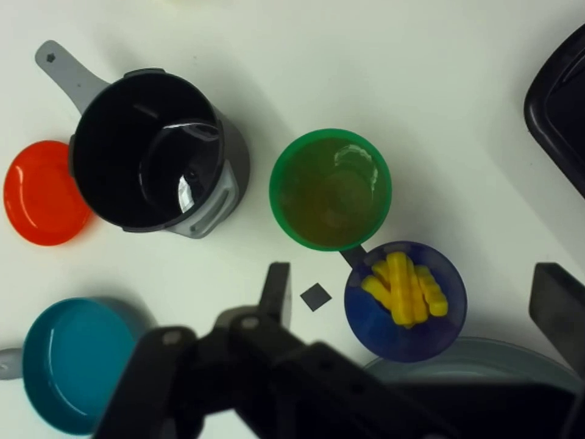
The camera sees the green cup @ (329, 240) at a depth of 307 millimetres.
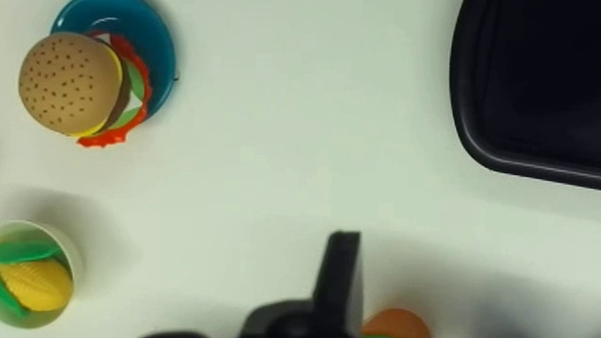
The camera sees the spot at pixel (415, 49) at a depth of 463 millimetres.
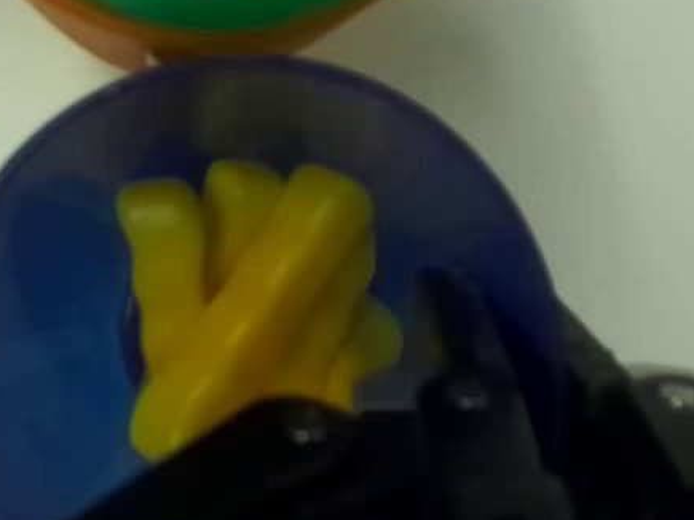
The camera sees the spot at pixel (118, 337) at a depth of 160 millimetres.
